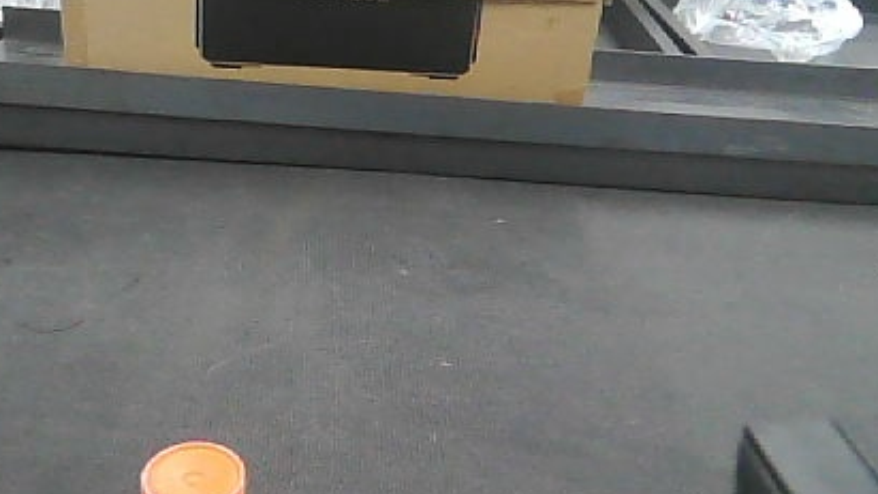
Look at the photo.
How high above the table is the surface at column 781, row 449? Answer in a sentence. It's 34.8 cm up.
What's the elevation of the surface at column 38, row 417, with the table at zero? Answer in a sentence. It's 0.0 cm up.
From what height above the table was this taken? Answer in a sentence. It's 41.0 cm up.
